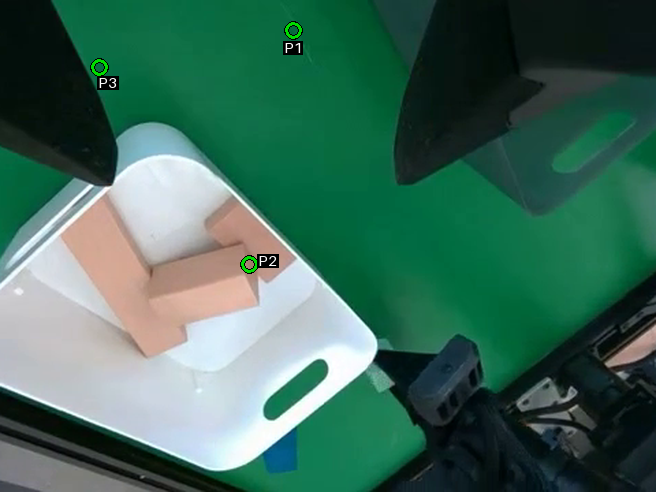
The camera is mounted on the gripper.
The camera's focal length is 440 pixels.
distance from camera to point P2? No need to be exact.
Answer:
That's 27 cm.
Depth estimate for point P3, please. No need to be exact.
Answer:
Around 21 cm.
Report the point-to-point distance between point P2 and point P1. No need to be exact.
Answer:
The distance is about 13 cm.
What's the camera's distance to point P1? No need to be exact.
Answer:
Close to 24 cm.
